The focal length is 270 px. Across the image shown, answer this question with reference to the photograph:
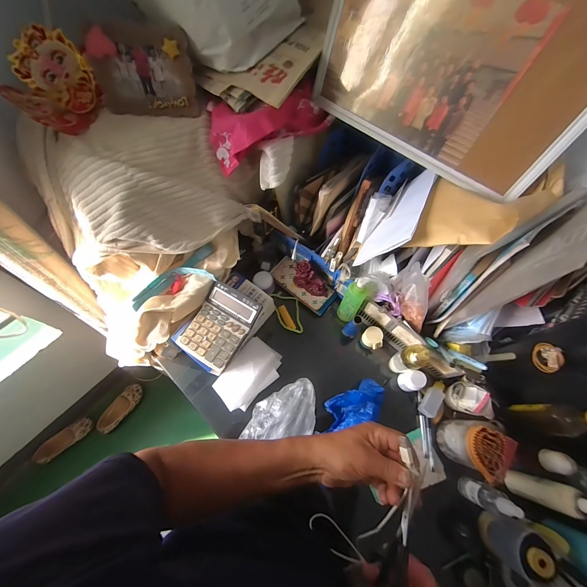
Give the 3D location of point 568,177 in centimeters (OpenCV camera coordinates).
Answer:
(40.4, -17.0, 39.4)

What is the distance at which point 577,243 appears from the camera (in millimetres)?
293

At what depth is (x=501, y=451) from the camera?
0.469 metres

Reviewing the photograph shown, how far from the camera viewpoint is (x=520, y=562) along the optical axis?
42.4 centimetres

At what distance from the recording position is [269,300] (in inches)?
26.23

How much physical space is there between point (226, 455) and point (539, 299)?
56.1cm

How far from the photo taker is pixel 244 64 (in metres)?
0.478

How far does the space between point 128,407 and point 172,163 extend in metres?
1.378

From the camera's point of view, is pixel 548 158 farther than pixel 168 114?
No

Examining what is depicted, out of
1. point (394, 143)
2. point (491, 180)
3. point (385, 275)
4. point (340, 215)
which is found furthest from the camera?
point (340, 215)

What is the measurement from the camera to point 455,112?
16.12 inches

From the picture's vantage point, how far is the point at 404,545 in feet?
0.977

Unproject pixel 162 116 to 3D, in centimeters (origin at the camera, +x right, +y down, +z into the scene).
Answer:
(-25.4, -34.1, 51.8)

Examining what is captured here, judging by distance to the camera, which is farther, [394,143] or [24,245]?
[24,245]

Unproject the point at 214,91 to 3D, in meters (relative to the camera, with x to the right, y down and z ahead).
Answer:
(-0.143, -0.368, 0.490)

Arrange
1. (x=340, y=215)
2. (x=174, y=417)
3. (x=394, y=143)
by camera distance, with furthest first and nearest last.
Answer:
1. (x=174, y=417)
2. (x=340, y=215)
3. (x=394, y=143)

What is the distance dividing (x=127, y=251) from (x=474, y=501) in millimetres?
847

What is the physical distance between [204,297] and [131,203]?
240 mm

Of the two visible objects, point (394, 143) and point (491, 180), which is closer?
point (491, 180)

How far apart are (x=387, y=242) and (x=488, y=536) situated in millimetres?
607

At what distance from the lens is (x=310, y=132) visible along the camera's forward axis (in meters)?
0.534

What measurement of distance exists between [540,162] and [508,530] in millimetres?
660

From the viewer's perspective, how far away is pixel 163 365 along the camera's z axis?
0.692 meters
